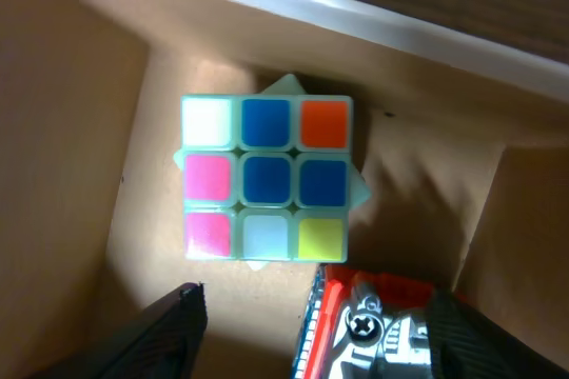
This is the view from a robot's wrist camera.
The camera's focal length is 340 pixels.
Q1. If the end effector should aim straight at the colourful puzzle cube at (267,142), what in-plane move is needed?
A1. left: 1.5 cm; up: 3.7 cm

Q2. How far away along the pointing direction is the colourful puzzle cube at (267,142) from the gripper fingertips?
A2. 3.8 cm

